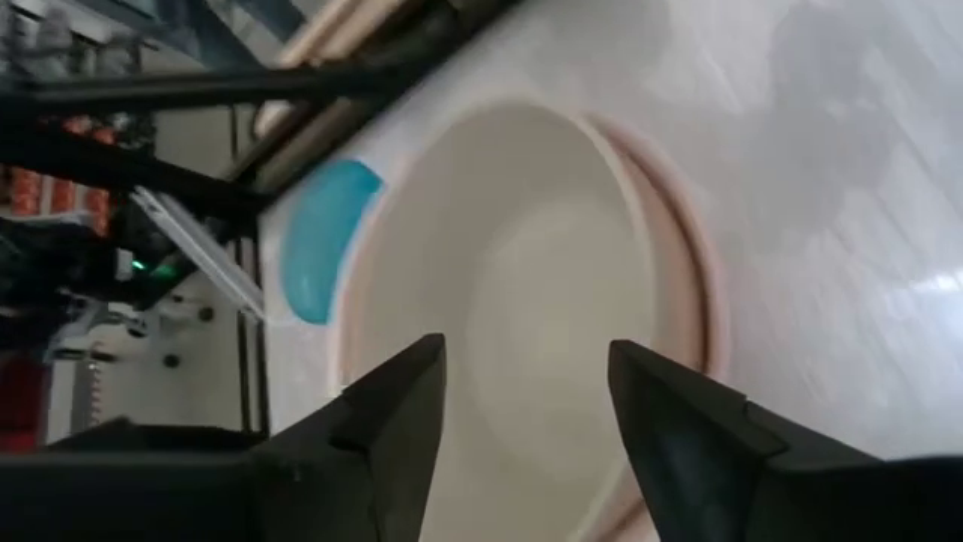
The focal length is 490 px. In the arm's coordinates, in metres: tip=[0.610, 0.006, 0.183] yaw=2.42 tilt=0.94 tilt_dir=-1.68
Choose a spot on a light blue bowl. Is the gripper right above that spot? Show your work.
Light blue bowl: pixel (342, 188)
Spot straight below the gripper: (726, 408)
Gap right in the image ~ -0.252 m
Gap up in the image ~ 0.186 m
Image right, in the arm's axes = (cos(yaw), sin(yaw)) = (cos(2.42), sin(2.42)) = (-0.751, 0.661)
Image up, in the arm's axes = (-sin(yaw), cos(yaw)) = (-0.661, -0.751)
Move = gap right * image right + gap up * image up = -0.252 * (-0.751, 0.661) + 0.186 * (-0.661, -0.751) = (0.066, -0.306) m
Goal = tip + move = (0.610, 0.006) + (0.066, -0.306) = (0.676, -0.300) m
Length of the move = sqrt(0.066**2 + (-0.306)**2) = 0.313 m
Lined up (within 0.02 m)? 0.313 >= 0.02, so no
